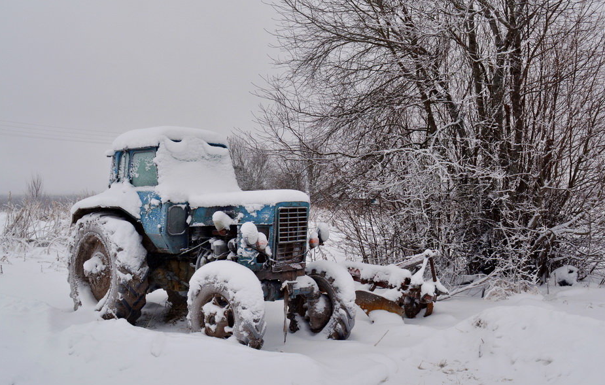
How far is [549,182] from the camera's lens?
265 inches

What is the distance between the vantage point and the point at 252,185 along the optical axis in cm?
1047

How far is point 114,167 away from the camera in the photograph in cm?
569

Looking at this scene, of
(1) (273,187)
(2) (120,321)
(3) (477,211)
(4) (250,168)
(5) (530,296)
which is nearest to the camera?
(2) (120,321)

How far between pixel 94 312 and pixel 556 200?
641 centimetres

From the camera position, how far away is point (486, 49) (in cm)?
713

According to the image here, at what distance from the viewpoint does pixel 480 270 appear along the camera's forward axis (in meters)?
7.26

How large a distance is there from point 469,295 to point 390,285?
2062 mm

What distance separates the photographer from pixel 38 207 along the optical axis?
1096 cm

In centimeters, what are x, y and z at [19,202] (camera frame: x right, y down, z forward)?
(-652, 24, 1111)

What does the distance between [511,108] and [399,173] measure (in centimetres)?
200

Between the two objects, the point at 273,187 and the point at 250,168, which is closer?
the point at 273,187

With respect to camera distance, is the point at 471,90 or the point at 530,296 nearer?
the point at 530,296

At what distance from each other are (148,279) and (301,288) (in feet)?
5.84

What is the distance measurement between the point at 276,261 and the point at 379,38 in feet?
14.7

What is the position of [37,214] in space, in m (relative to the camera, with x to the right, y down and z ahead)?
(-5.98, 0.50, 10.87)

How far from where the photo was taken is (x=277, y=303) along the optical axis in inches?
235

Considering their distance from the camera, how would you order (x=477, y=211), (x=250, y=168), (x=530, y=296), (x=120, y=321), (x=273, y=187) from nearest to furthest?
1. (x=120, y=321)
2. (x=530, y=296)
3. (x=477, y=211)
4. (x=273, y=187)
5. (x=250, y=168)

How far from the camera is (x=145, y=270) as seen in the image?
4.89m

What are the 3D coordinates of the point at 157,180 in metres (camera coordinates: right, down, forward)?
(-1.53, -0.13, 5.02)

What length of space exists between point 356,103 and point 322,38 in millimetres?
1324

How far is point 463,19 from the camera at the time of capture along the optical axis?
6.59 metres

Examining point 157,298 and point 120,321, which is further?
point 157,298
